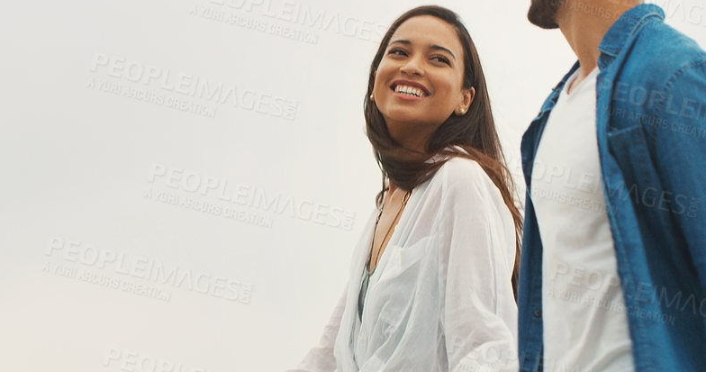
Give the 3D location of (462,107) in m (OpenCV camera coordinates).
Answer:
(0.26, -0.19, 3.05)

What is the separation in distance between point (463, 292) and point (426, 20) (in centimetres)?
80

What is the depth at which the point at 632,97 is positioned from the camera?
1860 mm

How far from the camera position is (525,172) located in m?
2.24

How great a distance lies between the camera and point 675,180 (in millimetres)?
1760

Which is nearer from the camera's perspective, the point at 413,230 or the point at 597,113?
the point at 597,113

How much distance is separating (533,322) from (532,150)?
1.00 ft

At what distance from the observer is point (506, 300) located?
8.60 feet

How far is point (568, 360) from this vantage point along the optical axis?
6.20 feet

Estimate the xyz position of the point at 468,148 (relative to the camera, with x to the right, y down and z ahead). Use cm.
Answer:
(26, -9, 293)

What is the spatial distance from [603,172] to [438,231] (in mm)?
836

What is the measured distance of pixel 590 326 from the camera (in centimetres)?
186

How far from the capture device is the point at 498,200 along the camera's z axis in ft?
9.08

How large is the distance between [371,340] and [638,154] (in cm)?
105

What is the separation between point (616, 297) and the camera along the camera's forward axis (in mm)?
1845

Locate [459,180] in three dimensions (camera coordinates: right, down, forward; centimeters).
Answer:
(23, -1, 273)

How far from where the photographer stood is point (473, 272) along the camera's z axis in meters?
2.59

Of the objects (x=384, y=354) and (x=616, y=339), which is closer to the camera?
(x=616, y=339)

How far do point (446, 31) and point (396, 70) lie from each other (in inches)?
6.6

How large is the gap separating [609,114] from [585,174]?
10cm
